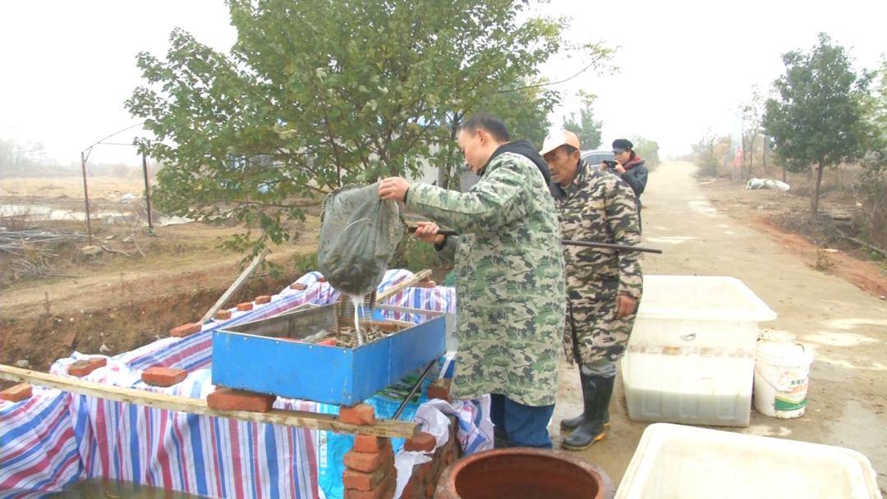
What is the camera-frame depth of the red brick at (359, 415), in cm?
232.4
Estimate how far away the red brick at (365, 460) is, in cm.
241.4
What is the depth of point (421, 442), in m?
2.664
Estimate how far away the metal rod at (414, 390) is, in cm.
289.3
